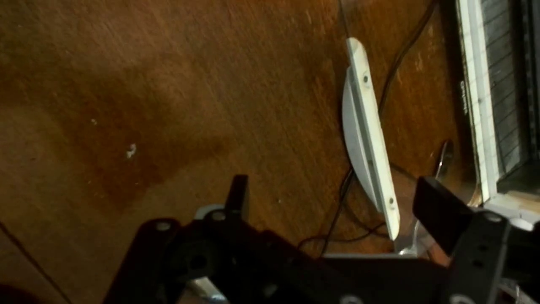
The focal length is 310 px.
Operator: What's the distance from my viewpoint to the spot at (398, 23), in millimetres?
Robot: 326 mm
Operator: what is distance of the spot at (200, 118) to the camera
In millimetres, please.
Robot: 248 mm
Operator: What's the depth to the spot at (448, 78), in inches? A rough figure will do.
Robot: 15 in
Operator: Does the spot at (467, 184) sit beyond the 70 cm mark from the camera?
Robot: no
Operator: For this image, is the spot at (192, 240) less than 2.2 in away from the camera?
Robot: no
